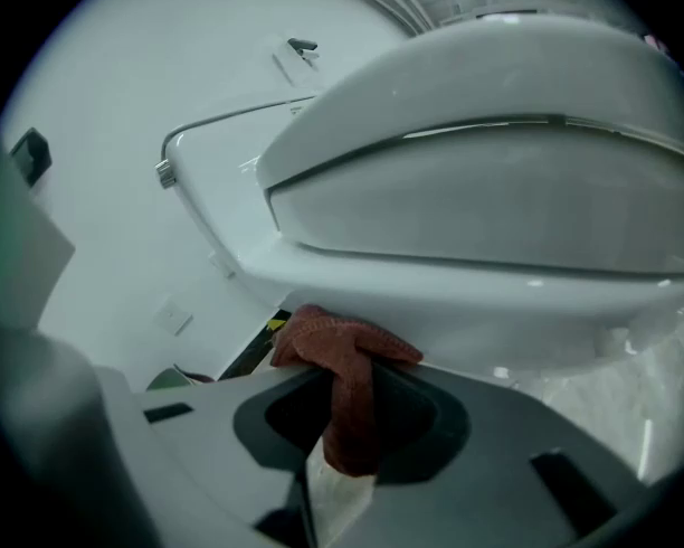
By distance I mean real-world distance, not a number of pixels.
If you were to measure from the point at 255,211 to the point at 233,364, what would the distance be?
0.59 meters

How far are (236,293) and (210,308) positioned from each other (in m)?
0.10

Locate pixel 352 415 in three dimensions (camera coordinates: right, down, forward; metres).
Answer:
(0.006, 0.088, 0.087)

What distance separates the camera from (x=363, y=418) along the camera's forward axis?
8.8 centimetres

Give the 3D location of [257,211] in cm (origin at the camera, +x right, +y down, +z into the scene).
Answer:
(-12.1, -8.8, 22.0)

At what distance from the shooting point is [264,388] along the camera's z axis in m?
0.06

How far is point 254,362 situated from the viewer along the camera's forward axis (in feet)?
1.91

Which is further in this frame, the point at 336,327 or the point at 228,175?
the point at 228,175

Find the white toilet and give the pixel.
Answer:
(467, 204)

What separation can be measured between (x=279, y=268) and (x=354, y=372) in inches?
3.60

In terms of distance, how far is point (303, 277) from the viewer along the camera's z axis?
4.08 inches

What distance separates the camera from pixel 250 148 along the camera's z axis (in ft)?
0.71

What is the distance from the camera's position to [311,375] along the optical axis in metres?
0.08

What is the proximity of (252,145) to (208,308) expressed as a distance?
496 millimetres

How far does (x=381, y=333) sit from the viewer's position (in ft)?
0.31

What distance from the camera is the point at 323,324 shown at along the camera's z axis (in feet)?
0.32

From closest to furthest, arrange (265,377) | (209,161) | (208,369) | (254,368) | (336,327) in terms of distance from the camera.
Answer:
(265,377) < (336,327) < (209,161) < (208,369) < (254,368)

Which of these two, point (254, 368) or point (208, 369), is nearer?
point (208, 369)
